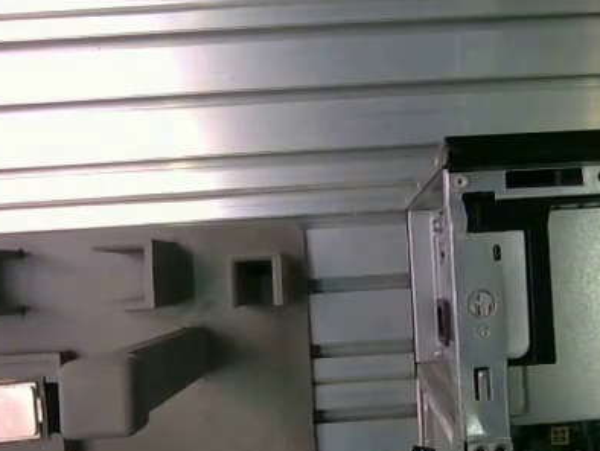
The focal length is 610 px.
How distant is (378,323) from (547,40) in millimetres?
208

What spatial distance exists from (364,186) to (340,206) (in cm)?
2.0

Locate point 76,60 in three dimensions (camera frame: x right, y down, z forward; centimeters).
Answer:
(-13.9, -10.4, 39.9)

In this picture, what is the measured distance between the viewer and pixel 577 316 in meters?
0.205

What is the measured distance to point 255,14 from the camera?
39.0 cm

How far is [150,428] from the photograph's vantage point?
1.215 feet

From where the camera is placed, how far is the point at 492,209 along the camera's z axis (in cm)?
20.0

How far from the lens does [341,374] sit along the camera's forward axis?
14.48 inches

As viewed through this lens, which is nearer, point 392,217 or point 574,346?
point 574,346

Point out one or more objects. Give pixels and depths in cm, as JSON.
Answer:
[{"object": "cpu", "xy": [14, 410], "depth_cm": 36.5}]

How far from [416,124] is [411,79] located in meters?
0.028

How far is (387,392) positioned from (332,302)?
6.5 cm

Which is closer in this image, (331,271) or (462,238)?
(462,238)

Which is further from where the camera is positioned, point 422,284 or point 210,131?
point 210,131

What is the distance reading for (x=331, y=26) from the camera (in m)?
0.385

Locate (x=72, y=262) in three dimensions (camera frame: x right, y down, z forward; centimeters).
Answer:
(-13.8, 2.3, 38.4)

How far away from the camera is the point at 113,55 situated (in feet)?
1.303

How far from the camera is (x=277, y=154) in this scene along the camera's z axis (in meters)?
0.382
